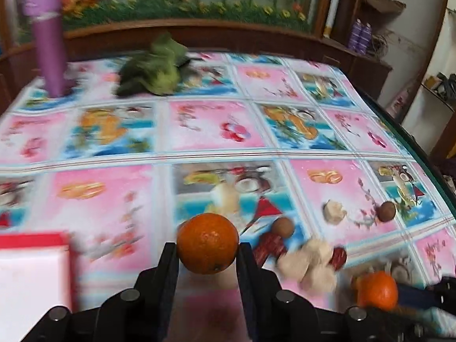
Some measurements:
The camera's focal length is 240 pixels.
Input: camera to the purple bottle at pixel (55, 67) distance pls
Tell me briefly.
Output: That's 34.1 cm.
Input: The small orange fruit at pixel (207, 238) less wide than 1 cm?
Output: no
